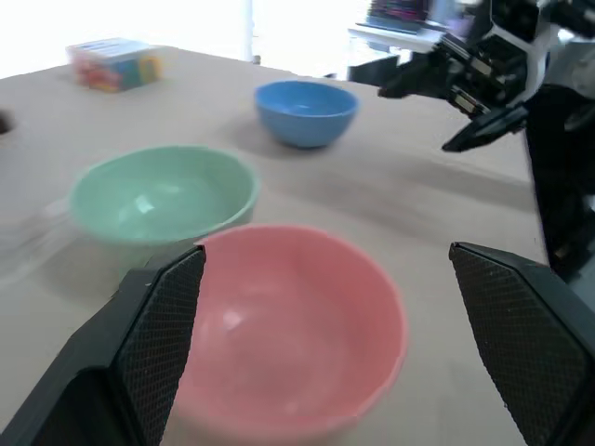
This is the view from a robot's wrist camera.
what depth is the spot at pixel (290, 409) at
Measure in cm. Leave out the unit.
19.8
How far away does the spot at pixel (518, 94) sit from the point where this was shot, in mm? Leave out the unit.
307
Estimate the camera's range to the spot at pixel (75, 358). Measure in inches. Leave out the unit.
2.3
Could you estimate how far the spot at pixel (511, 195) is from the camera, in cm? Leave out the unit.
39.6
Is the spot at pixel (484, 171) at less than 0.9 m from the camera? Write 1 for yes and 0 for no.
1
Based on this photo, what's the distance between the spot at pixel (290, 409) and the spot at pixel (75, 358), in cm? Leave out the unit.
16.3
